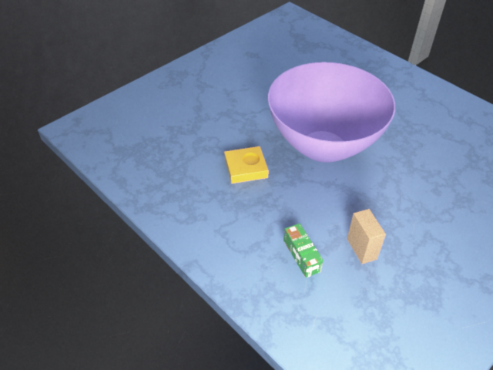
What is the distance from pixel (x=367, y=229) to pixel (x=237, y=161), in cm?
27.7
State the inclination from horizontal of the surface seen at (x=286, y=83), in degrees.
71
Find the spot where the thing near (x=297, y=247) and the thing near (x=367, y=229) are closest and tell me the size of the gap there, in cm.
6.6
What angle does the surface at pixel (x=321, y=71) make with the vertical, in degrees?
15
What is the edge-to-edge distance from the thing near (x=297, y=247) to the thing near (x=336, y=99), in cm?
12.6
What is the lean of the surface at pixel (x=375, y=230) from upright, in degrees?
90
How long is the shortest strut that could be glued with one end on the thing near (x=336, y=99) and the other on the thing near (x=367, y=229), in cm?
10.8
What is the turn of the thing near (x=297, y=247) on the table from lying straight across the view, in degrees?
67
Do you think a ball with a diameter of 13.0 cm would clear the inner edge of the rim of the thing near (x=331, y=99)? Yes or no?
yes
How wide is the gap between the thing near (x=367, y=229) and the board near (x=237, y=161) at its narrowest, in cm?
18.4
